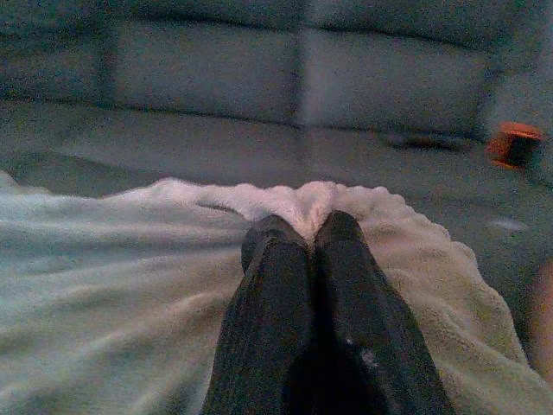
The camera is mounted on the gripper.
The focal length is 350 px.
Does the photo show a pillow? Yes or no?
yes
Measured from the camera, is pixel (55,251) farther than pixel (97,379)? Yes or no?
yes
Let me know the depth of pixel (173,192). I need it in cm.
13 cm
